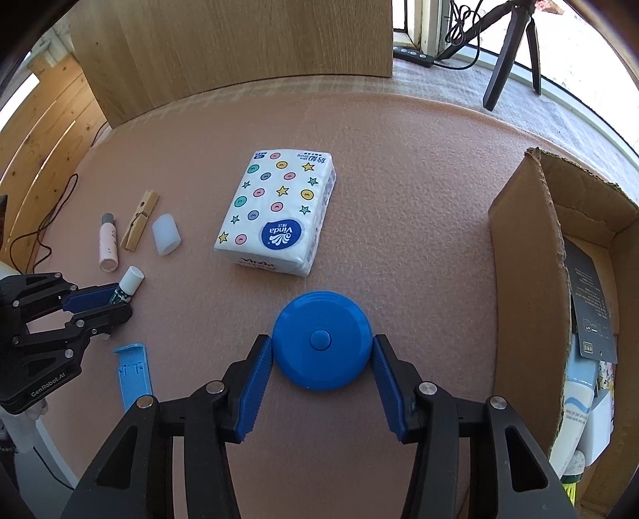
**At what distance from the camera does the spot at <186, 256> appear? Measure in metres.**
0.160 metres

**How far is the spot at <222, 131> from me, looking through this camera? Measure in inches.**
8.0 inches

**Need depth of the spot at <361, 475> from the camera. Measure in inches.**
4.0 inches

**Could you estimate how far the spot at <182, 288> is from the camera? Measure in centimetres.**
15.3 centimetres

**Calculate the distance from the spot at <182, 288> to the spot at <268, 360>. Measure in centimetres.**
9.0 centimetres

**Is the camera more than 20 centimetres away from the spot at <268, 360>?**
nope

